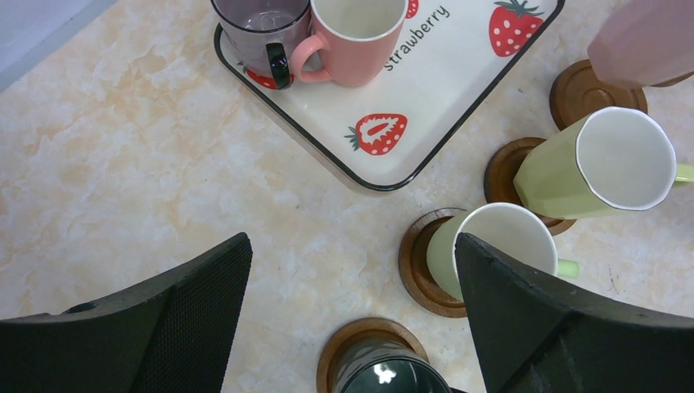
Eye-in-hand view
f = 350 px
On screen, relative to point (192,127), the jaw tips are lower.
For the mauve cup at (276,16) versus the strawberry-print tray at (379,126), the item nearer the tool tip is the strawberry-print tray.
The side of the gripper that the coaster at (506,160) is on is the right.
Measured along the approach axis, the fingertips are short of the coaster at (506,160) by 19.4 cm.
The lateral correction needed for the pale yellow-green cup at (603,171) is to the right.
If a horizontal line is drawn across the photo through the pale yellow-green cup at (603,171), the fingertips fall below it.
